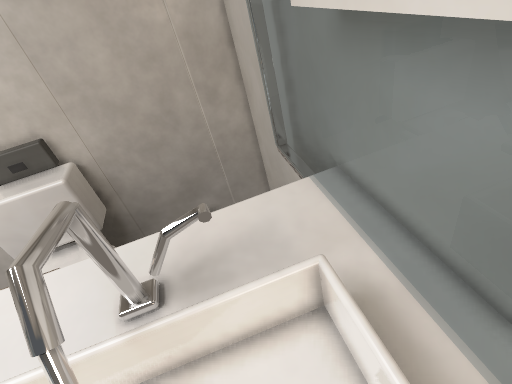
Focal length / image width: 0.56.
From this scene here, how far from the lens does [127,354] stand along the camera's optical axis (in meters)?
0.379

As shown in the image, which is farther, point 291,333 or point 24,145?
point 24,145

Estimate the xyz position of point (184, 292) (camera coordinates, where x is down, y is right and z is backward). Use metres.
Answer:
(0.184, -0.131, -0.536)

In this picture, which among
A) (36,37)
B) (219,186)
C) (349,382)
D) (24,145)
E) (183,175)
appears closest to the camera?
(349,382)

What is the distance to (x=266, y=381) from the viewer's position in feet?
1.270

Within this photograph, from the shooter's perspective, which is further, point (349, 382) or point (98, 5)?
point (98, 5)

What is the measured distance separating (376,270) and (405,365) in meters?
0.145

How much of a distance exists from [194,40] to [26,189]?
1.007m

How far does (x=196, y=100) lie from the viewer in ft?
4.892

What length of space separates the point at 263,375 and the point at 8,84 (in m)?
1.519

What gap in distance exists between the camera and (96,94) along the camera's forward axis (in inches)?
53.10

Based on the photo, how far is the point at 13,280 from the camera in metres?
0.276

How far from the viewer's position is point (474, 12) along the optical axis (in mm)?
204

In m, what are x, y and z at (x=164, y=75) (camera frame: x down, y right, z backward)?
(-0.551, -0.433, -1.387)

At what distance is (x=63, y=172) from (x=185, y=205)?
665 mm

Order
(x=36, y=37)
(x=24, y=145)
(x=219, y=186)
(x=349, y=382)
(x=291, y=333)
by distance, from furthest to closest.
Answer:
(x=219, y=186), (x=24, y=145), (x=36, y=37), (x=291, y=333), (x=349, y=382)

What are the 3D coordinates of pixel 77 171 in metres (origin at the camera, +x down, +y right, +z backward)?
(-0.101, -0.883, -1.450)

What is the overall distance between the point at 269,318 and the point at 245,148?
4.476ft

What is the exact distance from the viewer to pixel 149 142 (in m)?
1.537

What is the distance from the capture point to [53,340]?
278 millimetres

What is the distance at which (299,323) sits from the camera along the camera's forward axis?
43.8cm

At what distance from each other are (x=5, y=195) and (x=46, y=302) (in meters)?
1.369
